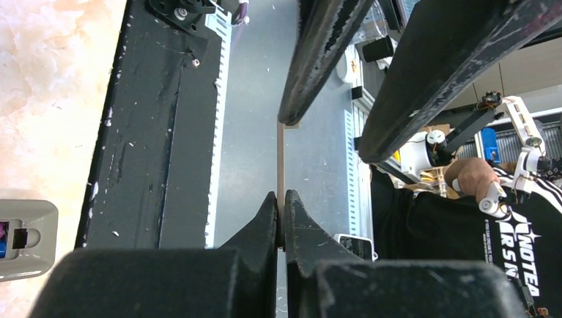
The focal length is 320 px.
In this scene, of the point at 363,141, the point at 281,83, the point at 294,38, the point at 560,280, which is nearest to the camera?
the point at 363,141

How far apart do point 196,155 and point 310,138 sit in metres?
0.249

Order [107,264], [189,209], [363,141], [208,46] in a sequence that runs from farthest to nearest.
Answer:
[208,46] > [189,209] > [363,141] > [107,264]

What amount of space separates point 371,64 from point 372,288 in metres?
0.888

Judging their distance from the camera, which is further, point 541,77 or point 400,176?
point 541,77

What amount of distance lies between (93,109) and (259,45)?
0.269 m

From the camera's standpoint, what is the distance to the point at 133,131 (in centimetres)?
28.6

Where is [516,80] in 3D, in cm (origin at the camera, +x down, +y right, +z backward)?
(-90.5, 270.9, -356.6)

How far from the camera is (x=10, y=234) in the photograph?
7.50 inches

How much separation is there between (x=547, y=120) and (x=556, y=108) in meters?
0.175

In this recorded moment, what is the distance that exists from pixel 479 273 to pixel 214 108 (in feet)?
1.168

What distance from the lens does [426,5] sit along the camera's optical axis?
0.347ft

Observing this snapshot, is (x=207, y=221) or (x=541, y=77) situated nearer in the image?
(x=207, y=221)

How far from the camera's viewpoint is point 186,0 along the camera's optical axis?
0.347m

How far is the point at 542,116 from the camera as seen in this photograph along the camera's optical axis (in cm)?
313.8

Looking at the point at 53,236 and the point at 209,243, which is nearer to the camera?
the point at 53,236

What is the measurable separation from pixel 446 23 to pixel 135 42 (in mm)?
293

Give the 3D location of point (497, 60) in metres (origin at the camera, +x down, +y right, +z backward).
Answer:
(-0.025, 0.056, -0.080)

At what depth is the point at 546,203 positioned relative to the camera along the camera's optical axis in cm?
77.8

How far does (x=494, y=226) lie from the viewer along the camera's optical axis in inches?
31.58

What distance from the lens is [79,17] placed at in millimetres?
264

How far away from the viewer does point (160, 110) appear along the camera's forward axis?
31.2 cm

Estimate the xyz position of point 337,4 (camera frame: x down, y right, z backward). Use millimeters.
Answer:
(-36, 13, -73)
